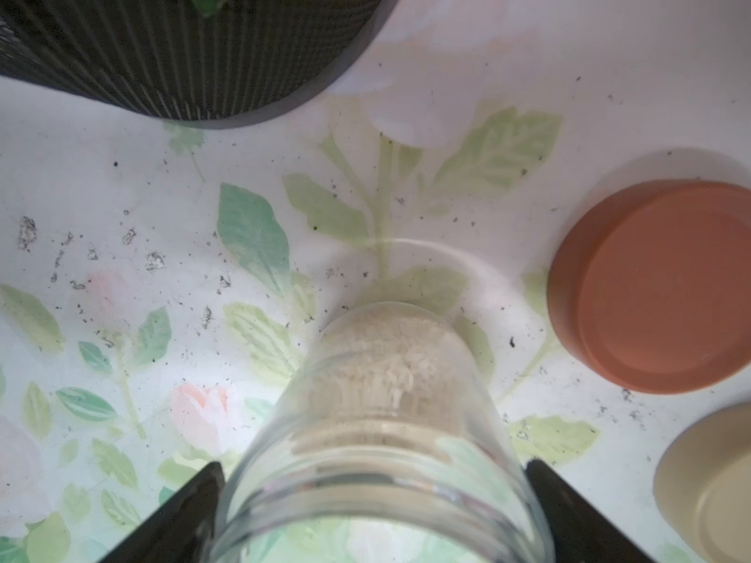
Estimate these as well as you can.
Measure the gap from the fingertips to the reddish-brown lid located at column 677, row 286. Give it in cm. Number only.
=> 13.9
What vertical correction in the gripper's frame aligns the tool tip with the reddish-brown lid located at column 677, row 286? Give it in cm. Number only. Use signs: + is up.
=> 3.3
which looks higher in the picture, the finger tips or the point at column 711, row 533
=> the finger tips
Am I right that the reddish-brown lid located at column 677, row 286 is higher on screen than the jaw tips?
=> yes
